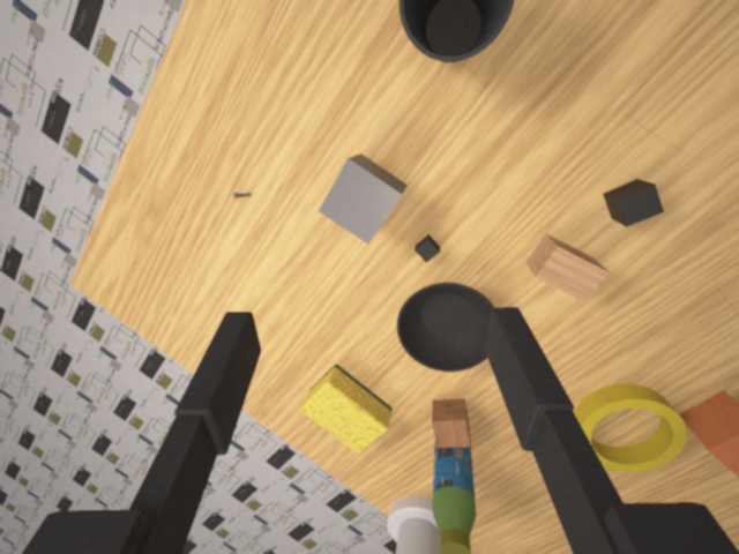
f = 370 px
In the real scene, the block seen at <427, 248> and the bowl seen at <445, 327> are separated by 9.6 centimeters, point to point.
In the real scene, the surface at <478, 337> and the surface at <241, 274> are separated by 27.5 centimeters, point to point.
In the real scene, the cube seen at <361, 197> and the cup seen at <453, 25> are separated by 15.5 centimeters, point to point.
In the real scene, the bolt seen at <240, 195> and the surface at <405, 256> are separated by 18.4 centimeters, point to point.
In the real scene, the surface at <270, 264> and the surface at <47, 35> are separated by 129.5 centimeters, point to point.
In the real scene, the surface at <433, 417> and the surface at <247, 154> are separated by 34.7 centimeters, point to point.
In camera coordinates, the bolt seen at <240, 195> has a depth of 38.8 centimeters.
Of the pair the surface at <433, 417> and the block seen at <427, 248>, the one farther out is the surface at <433, 417>.
